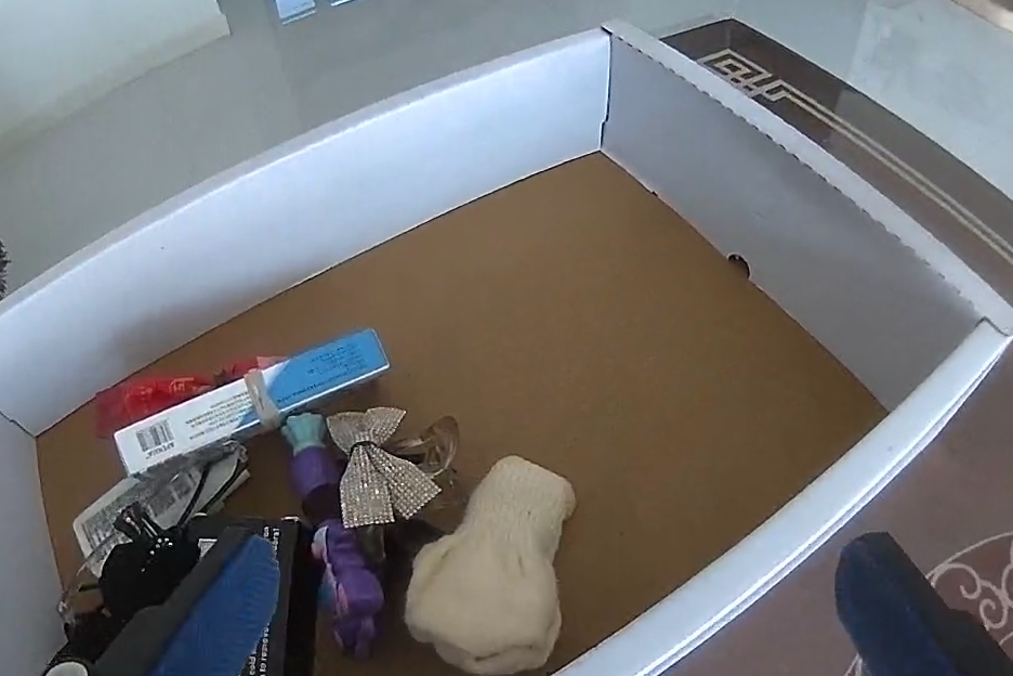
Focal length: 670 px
A gripper closing on the cream knitted glove near (483, 594) needs an opening of about 0.06m.
The scene depth at the cream knitted glove near (483, 594) is 0.25m.
